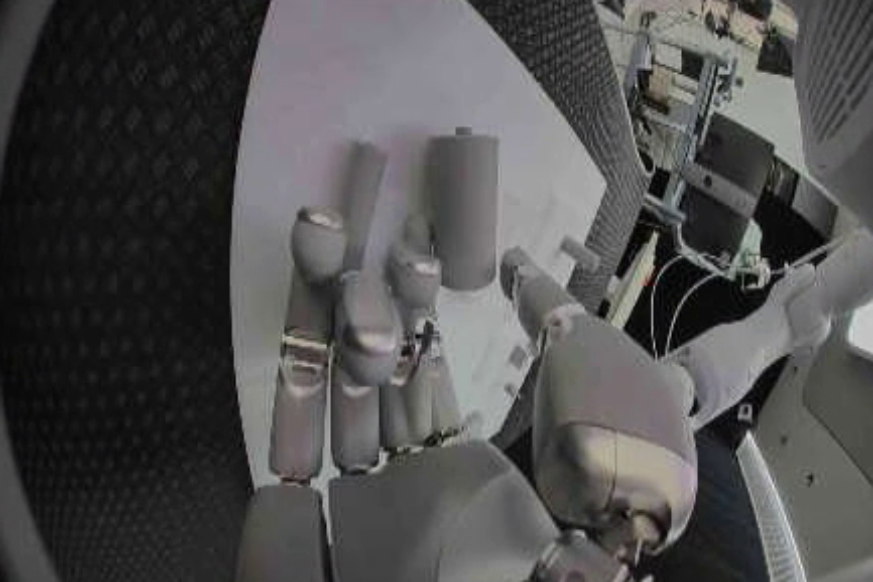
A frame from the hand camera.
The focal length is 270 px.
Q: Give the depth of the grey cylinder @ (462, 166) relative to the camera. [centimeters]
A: 11.9 cm
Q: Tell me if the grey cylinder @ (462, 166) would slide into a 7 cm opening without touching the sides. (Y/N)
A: Y
